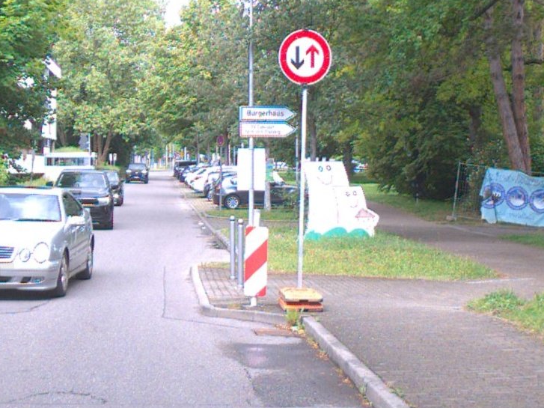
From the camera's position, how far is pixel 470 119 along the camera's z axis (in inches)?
2034

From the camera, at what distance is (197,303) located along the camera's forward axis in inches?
581

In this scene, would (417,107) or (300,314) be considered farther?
(417,107)

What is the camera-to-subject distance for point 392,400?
815 centimetres

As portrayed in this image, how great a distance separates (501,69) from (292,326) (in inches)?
1254

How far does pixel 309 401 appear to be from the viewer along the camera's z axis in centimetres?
856

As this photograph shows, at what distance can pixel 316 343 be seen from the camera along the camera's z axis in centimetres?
1137

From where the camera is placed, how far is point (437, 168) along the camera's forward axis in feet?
189

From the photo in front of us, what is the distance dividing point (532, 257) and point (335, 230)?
426 centimetres

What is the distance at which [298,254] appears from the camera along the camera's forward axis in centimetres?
2315

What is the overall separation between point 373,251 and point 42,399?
53.7 feet

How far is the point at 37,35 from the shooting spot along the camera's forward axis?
122 ft

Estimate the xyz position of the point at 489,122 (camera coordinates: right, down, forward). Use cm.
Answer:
(807, -289, 4552)

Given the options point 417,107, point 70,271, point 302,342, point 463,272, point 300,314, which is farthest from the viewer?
point 417,107

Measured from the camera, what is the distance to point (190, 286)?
56.2ft

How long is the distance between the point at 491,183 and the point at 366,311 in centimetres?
3025

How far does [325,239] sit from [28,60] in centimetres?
1401

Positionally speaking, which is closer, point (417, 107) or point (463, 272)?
point (463, 272)

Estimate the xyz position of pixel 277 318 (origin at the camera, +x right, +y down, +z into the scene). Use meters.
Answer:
(0.06, 1.16, 12.92)

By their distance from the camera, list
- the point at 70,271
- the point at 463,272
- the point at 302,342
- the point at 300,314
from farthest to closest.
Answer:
the point at 463,272, the point at 70,271, the point at 300,314, the point at 302,342

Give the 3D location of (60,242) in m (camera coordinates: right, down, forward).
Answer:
(-2.73, 0.47, 15.53)

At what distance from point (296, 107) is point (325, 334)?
2221 cm
